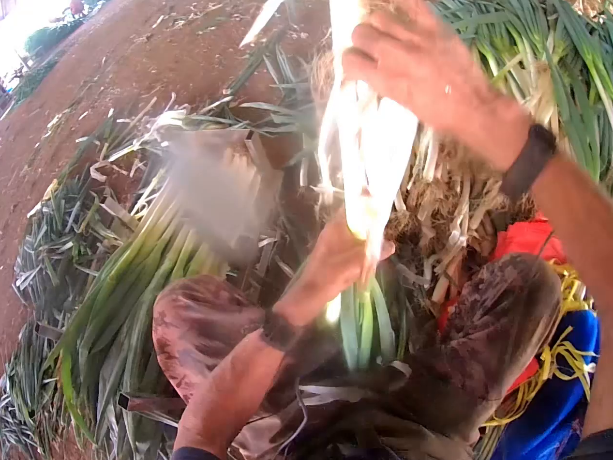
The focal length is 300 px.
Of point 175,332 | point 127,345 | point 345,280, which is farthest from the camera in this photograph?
point 127,345

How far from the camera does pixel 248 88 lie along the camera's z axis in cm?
134.1

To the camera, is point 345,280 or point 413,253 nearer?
point 345,280

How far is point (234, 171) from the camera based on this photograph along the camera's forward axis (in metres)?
0.766

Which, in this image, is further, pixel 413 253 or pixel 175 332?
pixel 413 253

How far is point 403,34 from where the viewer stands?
18.2 centimetres

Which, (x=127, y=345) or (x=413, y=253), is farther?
(x=413, y=253)

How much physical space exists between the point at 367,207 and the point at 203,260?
42.8cm

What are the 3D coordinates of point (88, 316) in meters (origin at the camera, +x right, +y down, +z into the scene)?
(-0.469, 0.187, 0.492)

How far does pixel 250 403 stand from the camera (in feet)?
1.015

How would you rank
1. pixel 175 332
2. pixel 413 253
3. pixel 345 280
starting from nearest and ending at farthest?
pixel 345 280 < pixel 175 332 < pixel 413 253

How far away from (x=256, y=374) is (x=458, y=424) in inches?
13.71

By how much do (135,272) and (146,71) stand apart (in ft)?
6.273

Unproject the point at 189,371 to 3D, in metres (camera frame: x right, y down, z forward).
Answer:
(-0.186, 0.223, 0.405)

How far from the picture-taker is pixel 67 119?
1.859 meters

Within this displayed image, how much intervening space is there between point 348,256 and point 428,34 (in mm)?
236

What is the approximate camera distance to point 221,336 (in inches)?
16.03

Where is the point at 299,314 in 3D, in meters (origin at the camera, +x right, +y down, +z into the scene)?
(-0.008, 0.092, 0.316)

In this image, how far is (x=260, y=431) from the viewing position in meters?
0.405

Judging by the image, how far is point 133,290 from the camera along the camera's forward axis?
55.9cm

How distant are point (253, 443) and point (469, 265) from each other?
716mm

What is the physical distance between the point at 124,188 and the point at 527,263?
153.4cm

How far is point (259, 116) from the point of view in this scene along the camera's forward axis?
122.1cm
